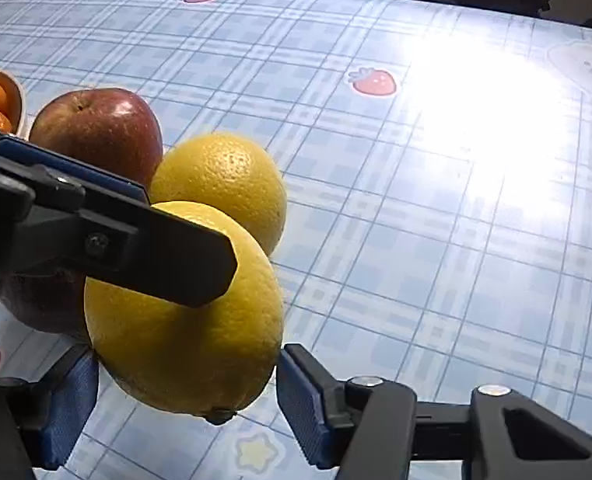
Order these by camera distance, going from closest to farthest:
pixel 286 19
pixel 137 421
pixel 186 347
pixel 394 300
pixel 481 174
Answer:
1. pixel 186 347
2. pixel 137 421
3. pixel 394 300
4. pixel 481 174
5. pixel 286 19

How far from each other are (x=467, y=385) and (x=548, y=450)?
0.427 feet

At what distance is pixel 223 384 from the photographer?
13.2 centimetres

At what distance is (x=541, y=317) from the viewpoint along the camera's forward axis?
21.6cm

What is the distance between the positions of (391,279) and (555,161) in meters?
0.106

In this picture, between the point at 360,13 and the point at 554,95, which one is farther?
the point at 360,13

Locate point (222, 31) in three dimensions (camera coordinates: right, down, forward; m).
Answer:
(-0.046, -0.141, 0.376)

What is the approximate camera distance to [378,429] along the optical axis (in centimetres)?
8.5

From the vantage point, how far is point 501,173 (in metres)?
0.265

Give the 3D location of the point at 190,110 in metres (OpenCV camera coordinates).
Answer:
(-0.059, -0.074, 0.326)

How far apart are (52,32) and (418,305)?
36.0 cm

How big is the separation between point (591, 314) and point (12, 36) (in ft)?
1.497

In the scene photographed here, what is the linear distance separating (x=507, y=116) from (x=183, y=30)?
228mm

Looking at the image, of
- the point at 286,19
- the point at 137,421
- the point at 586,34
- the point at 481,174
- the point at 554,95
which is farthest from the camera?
the point at 286,19

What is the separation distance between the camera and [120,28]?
402mm

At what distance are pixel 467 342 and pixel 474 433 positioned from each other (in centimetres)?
13.6

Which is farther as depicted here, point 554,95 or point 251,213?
point 554,95

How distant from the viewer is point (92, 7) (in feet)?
1.424

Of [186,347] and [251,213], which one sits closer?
[186,347]

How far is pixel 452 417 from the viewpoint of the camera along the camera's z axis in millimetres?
96

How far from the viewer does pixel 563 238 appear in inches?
9.35

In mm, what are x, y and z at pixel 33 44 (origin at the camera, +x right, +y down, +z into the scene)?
(-202, -155, 409)

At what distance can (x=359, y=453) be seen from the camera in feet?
0.254
